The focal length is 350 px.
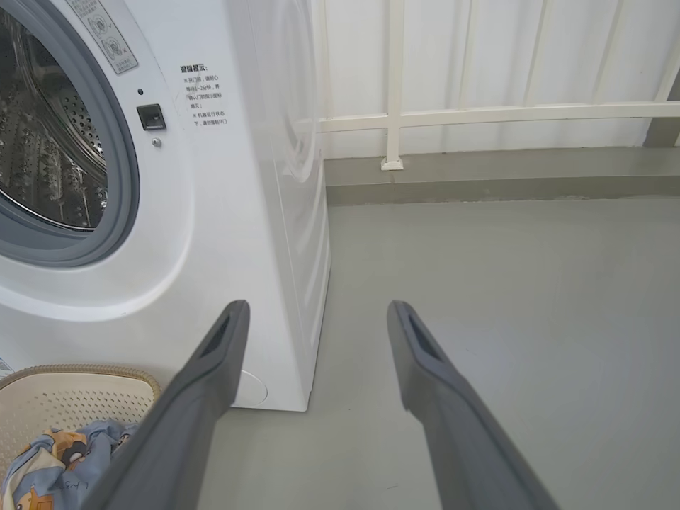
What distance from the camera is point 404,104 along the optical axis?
3.448 ft

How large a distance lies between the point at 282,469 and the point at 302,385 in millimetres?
115

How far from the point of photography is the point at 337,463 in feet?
1.55

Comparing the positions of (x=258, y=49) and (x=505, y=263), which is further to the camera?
(x=505, y=263)

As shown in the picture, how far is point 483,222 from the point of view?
3.224 ft

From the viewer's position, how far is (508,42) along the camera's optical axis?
0.95m

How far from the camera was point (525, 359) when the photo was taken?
1.986 ft

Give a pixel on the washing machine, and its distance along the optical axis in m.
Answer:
(223, 213), 0.318 m

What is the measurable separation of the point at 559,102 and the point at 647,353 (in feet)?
2.41

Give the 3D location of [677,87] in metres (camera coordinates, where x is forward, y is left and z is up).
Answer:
(0.985, -0.906, 0.451)

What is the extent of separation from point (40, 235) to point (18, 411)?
0.899 ft

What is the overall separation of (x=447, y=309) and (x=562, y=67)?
76.5cm

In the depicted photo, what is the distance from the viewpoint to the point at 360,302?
2.422ft

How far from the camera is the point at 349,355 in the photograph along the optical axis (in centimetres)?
62.5

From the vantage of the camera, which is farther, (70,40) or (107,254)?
(107,254)

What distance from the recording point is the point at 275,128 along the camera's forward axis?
341mm

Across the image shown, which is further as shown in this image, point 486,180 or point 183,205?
point 486,180

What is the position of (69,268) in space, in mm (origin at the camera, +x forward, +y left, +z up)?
(407, 338, -18)
